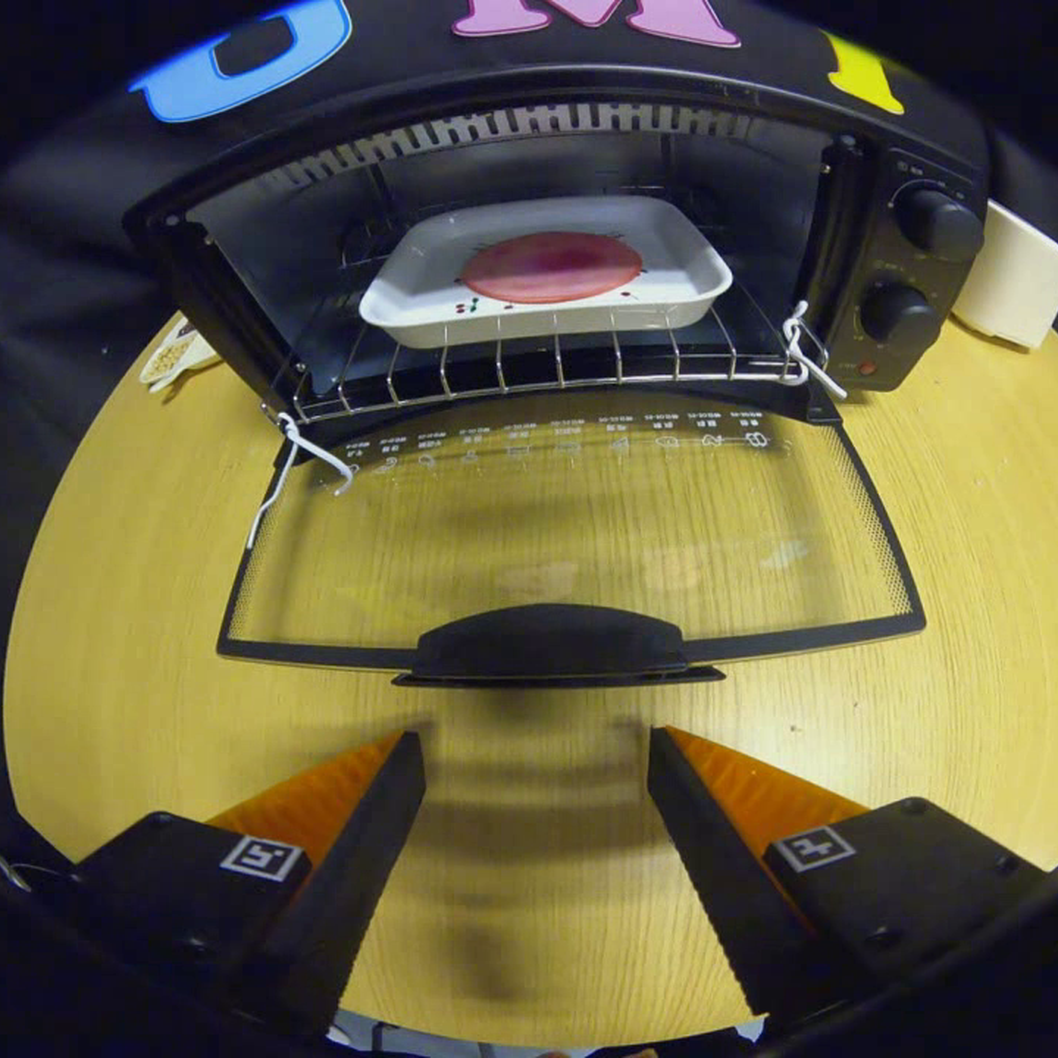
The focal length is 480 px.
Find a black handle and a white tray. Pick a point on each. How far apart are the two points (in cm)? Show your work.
Black handle: pixel (554, 642), depth ~ 15.8 cm
White tray: pixel (420, 301), depth ~ 18.5 cm
Gap across the image ~ 17.3 cm
Depth gap = 18.5 - 15.8 = 2.7 cm
Straight-line distance = sqrt(gap across the image**2 + depth gap**2) = sqrt(17.3**2 + 2.7**2) = 17.5 cm
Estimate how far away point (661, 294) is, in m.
0.17
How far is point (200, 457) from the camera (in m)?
0.28
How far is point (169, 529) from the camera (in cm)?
25.9
